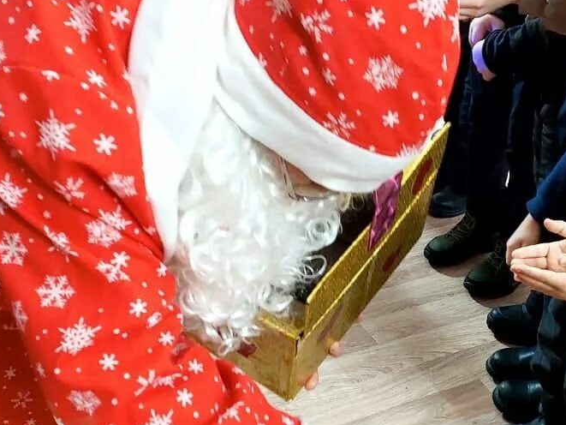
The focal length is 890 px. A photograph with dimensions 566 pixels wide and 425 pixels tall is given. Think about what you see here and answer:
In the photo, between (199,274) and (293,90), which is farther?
(199,274)

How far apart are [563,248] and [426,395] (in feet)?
2.46

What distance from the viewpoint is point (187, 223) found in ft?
2.61

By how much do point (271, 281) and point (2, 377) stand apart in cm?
29

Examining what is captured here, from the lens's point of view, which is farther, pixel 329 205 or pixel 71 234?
pixel 329 205

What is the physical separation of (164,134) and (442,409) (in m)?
1.17

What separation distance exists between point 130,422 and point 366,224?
56 cm

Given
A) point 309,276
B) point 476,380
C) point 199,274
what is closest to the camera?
point 199,274

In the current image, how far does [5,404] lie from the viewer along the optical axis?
0.95m

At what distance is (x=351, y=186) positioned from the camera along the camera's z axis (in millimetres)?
762

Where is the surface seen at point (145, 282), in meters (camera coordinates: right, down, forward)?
(-0.11, 0.06, 0.72)

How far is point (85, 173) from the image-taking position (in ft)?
2.20

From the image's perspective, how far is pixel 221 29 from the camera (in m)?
0.70

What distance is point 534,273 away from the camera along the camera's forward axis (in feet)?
3.33

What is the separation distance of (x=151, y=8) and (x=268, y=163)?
0.18 metres

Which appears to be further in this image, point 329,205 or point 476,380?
point 476,380

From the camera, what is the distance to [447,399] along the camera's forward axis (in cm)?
173

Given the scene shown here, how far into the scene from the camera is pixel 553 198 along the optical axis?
1.48 metres

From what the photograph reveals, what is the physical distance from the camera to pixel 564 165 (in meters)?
1.45

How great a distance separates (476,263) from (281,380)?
1.07 metres

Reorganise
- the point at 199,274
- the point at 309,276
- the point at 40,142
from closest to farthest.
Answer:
the point at 40,142
the point at 199,274
the point at 309,276

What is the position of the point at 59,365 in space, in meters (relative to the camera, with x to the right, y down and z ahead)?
(-0.17, 0.12, 0.70)

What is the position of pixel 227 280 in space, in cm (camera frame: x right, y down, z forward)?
(-5, 7, 87)
